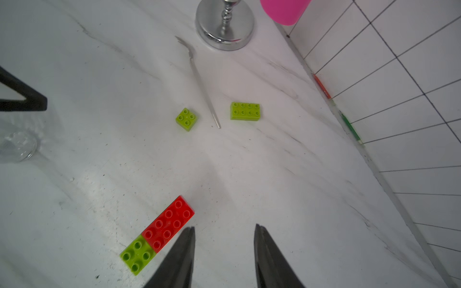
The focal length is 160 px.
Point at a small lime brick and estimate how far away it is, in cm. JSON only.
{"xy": [186, 119], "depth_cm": 32.5}
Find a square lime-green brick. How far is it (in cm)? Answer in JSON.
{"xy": [138, 254], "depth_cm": 20.0}
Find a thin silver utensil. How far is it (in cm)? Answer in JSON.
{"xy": [181, 41], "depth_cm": 38.2}
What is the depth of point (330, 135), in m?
0.390
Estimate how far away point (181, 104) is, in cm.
35.0
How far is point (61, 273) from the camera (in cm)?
25.7
